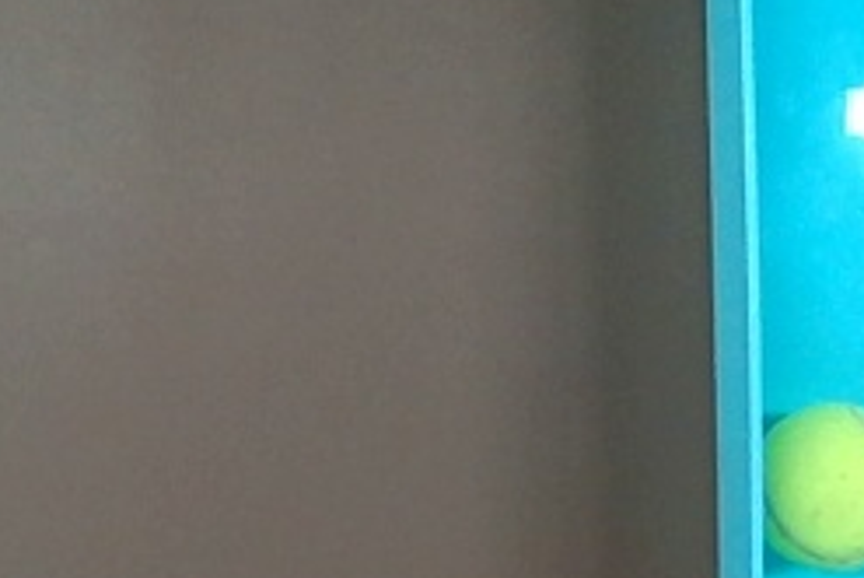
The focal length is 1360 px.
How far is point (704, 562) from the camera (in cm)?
57.5
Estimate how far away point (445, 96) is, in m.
0.561
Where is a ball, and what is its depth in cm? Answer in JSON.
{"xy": [848, 485], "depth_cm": 52.1}
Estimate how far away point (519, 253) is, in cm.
56.6
